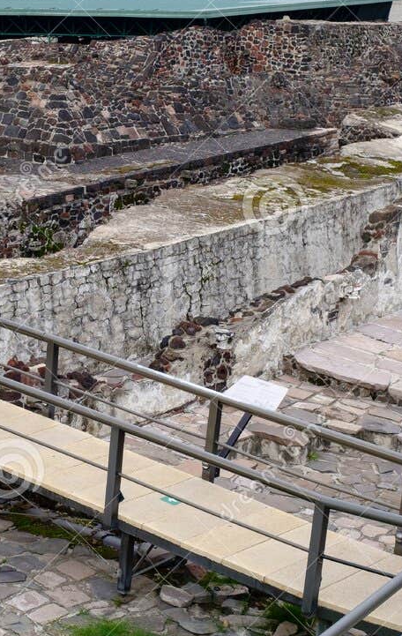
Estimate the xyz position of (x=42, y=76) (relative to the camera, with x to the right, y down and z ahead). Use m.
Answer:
(-1.91, -2.92, 15.47)

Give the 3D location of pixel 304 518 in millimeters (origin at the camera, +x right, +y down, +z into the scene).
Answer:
(587, 1135, 7244)

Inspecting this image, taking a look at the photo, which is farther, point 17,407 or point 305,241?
point 305,241

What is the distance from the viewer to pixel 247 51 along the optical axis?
21.5m

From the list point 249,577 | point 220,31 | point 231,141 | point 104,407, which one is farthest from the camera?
point 220,31

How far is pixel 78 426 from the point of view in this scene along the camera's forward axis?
9.16 m

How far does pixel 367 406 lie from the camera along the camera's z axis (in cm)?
1026

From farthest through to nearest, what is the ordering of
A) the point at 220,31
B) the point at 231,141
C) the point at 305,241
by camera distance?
the point at 220,31
the point at 231,141
the point at 305,241

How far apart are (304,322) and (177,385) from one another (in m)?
4.85

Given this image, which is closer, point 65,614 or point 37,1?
point 65,614

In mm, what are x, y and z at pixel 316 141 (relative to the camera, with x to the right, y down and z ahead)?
(1513, -2323, 17027)

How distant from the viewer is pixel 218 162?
589 inches

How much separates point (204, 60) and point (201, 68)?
0.30 m

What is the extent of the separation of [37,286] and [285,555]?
13.0ft

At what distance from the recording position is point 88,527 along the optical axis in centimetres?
718

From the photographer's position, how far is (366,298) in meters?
12.6

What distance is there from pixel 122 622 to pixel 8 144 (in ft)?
30.4

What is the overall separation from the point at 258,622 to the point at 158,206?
6586mm

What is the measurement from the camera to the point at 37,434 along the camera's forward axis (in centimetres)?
734

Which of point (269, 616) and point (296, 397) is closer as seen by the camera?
point (269, 616)

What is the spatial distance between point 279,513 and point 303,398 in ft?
12.0

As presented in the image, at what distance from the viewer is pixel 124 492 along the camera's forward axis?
22.0 ft

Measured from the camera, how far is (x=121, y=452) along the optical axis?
645cm
